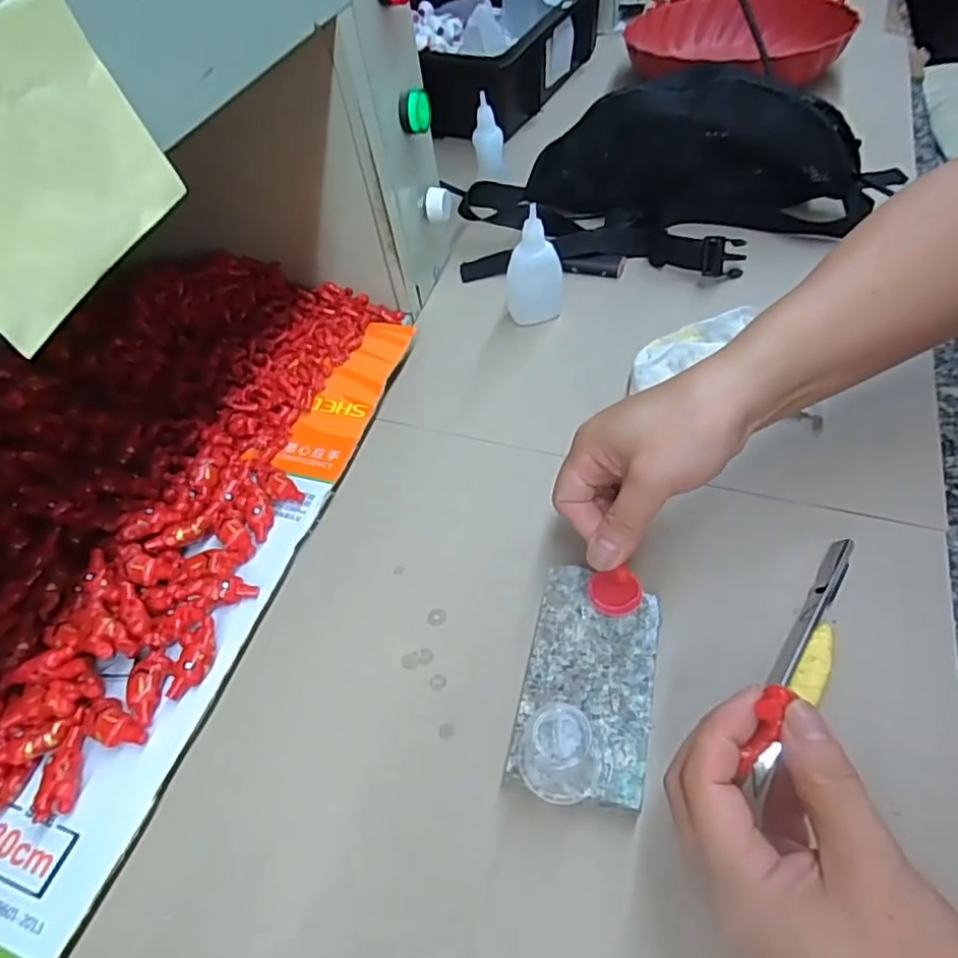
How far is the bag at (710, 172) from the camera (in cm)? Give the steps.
Edge pixels: (473, 184), (904, 184)
Actual size: about 37.2 cm
Size in pixels = 904 - 473 = 431 px
Focal length: about 620 px
Depth = focal length * actual size / size in pixels = 620 * 37.2 / 431 = 53.5 cm
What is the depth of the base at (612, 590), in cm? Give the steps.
Edge pixels: (588, 590), (642, 590)
Actual size: about 2.8 cm
Size in pixels = 642 - 588 = 54 px
Depth = focal length * actual size / size in pixels = 620 * 2.8 / 54 = 32.1 cm
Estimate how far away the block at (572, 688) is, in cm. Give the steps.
Edge pixels: (596, 573), (557, 804)
Actual size: about 11.8 cm
Size in pixels = sqrt((596 - 557)^2 + (804 - 573)^2) = 234 px
Depth = focal length * actual size / size in pixels = 620 * 11.8 / 234 = 31.3 cm
